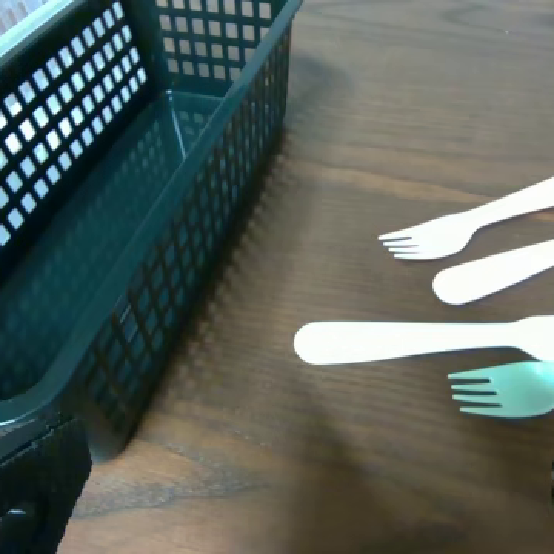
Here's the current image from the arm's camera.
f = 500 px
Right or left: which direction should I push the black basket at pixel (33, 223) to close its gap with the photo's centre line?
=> right
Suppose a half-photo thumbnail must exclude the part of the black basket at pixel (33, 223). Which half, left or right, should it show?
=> right
